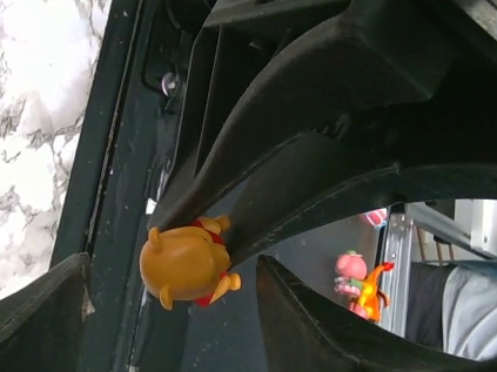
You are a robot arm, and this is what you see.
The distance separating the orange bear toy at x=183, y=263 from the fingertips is 1.3 centimetres.
